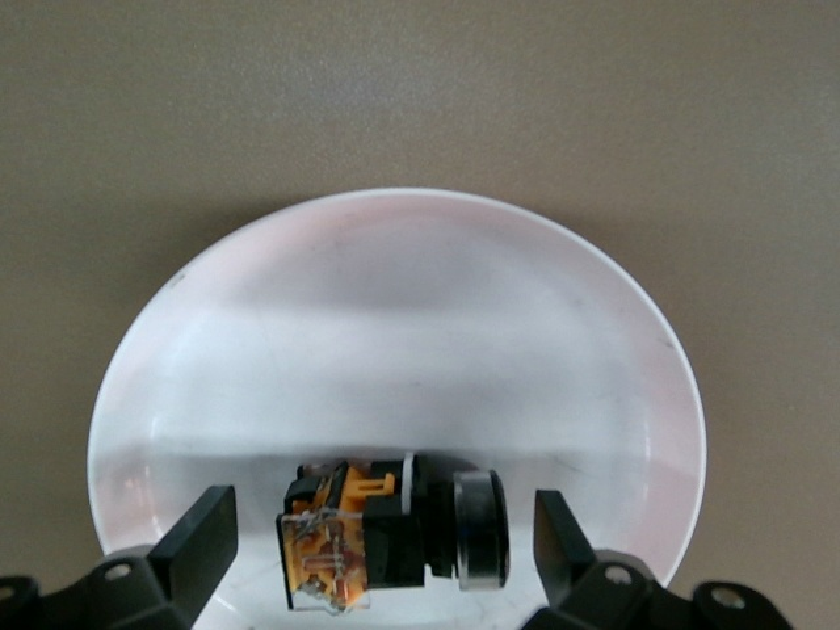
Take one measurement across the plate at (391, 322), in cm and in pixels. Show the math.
Physical size ≈ 17.3 cm
Edges: (95, 409), (701, 409)
Size in the image = 701 - 95 = 606 px
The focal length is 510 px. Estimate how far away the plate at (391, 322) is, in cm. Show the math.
Distance = focal length * physical size / size in the image = 510 * 17.3 / 606 = 14.6 cm
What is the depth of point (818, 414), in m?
0.178
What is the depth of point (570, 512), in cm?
13.3
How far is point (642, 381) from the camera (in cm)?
15.9
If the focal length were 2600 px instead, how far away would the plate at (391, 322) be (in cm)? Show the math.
Distance = focal length * physical size / size in the image = 2600 * 17.3 / 606 = 74.2 cm
